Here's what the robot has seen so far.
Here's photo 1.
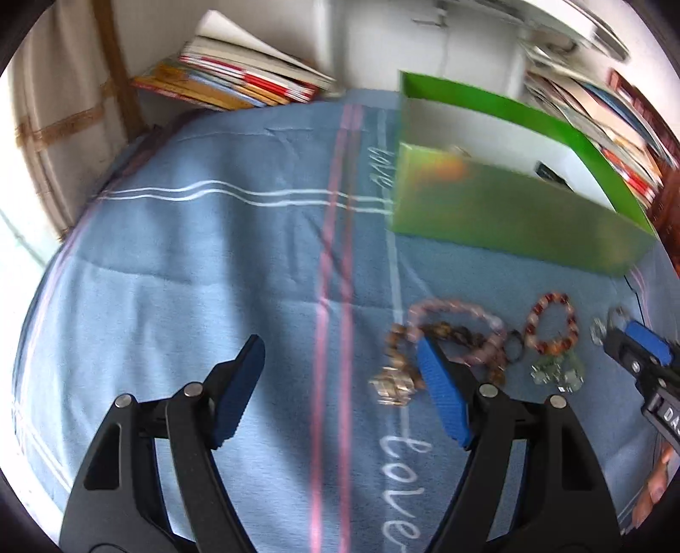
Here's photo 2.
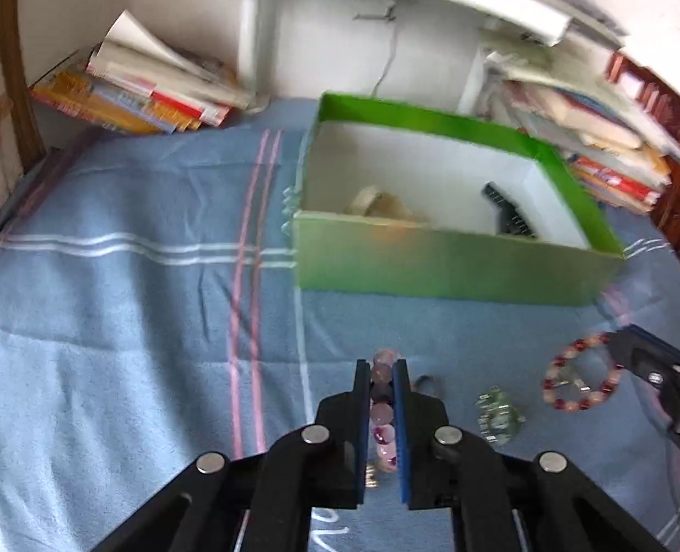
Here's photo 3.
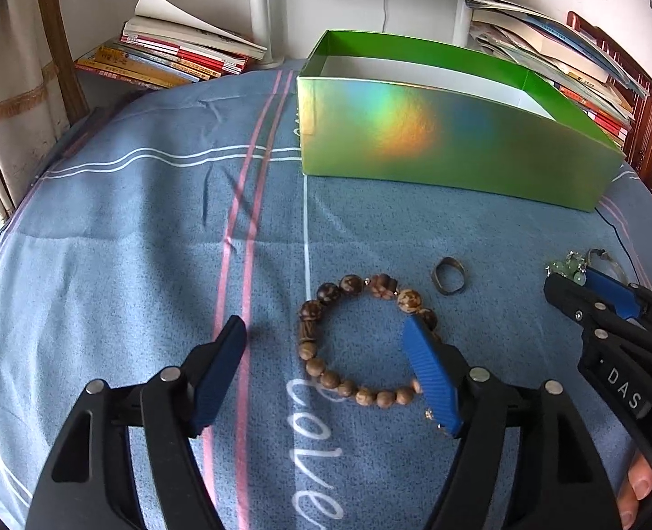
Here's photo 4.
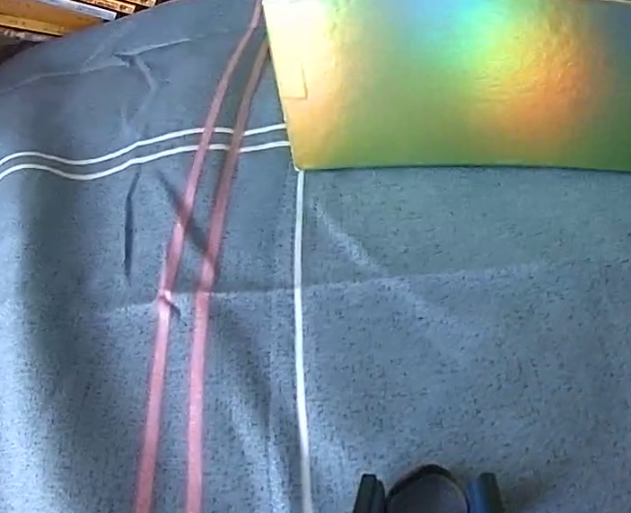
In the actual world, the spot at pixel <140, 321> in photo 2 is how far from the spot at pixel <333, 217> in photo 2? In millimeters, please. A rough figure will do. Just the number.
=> 156
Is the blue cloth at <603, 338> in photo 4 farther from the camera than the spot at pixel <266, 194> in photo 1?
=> nope
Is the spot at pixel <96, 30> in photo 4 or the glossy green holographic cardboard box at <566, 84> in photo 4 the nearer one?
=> glossy green holographic cardboard box at <566, 84> in photo 4
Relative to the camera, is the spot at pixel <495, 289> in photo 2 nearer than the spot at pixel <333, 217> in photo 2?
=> nope
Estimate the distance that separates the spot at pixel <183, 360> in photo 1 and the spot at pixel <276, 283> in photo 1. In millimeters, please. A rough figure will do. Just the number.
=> 79
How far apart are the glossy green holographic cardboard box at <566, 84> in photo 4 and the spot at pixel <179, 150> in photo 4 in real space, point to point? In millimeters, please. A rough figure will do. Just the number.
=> 165
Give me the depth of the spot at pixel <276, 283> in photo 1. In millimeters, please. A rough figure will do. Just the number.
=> 164
